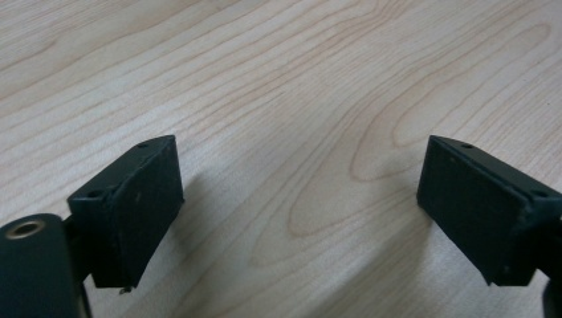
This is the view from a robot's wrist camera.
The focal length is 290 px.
Question: Camera-to-spot at (x=377, y=97) range?
[A] 20 mm [B] 36 mm [C] 66 mm [D] 119 mm
Answer: D

Question: Estimate the camera's range to the spot at (x=94, y=212).
[A] 93 mm [B] 58 mm
Answer: B

Question: Need the closer of the spot at (x=199, y=261) and the spot at (x=398, y=39) to the camera.
[A] the spot at (x=398, y=39) [B] the spot at (x=199, y=261)
Answer: B

Question: For this image, is the camera closer to the spot at (x=135, y=138) or not, when compared with the spot at (x=472, y=292)?
[A] Yes [B] No
Answer: B

Question: How far is the spot at (x=505, y=118) away from the spot at (x=398, y=39)?
[A] 56 mm [B] 93 mm
Answer: A

Question: Let me know the depth of the spot at (x=505, y=118).
[A] 115 mm [B] 192 mm
Answer: A

